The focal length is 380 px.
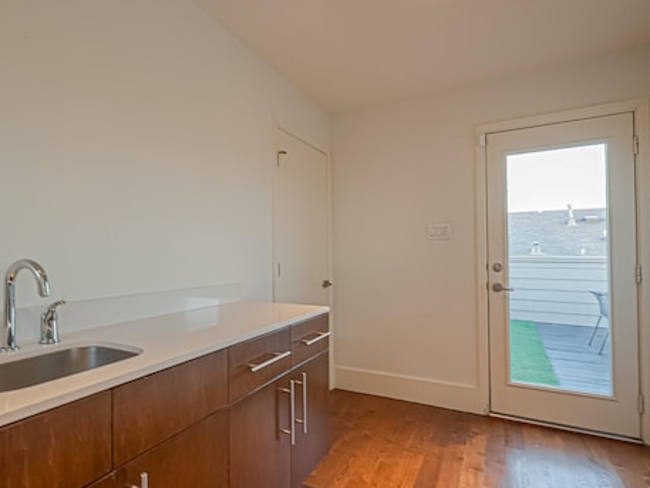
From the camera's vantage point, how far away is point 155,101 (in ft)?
5.45

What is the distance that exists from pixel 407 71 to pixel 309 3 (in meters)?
1.02

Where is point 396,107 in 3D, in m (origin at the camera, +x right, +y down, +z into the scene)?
(0.57, -1.13, 3.22)

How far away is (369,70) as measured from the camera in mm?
2684

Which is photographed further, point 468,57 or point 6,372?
point 468,57

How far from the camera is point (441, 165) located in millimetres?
3069

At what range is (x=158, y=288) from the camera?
1646 millimetres

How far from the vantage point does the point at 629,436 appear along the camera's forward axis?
101 inches

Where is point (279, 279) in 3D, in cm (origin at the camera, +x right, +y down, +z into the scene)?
(-33, 25, 261)

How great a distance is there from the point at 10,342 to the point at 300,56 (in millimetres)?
2208

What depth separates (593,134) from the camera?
267 cm

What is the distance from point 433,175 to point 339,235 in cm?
92

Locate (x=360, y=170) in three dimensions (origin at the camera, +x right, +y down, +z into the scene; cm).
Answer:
(29, -64, 335)

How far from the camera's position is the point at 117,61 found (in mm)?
1482

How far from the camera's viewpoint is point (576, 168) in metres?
2.72

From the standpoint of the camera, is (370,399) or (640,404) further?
(370,399)

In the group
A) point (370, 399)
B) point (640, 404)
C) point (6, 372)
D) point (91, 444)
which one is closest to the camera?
point (91, 444)

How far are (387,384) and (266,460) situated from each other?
1985 millimetres

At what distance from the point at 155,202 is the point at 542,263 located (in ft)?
8.38

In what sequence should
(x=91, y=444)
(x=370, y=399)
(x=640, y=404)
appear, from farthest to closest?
(x=370, y=399) → (x=640, y=404) → (x=91, y=444)

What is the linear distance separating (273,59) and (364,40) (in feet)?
1.95

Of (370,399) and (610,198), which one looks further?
(370,399)

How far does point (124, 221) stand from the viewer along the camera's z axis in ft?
4.92
